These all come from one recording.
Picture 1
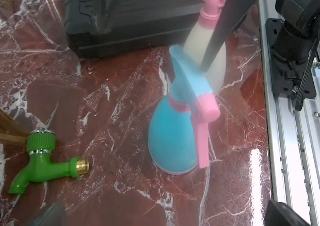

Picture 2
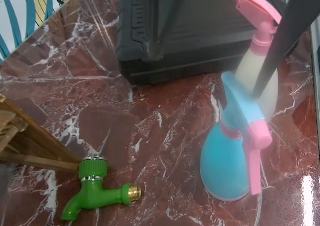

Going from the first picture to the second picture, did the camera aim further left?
Yes
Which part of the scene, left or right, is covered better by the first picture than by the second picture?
Right
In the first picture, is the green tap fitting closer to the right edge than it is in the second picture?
No
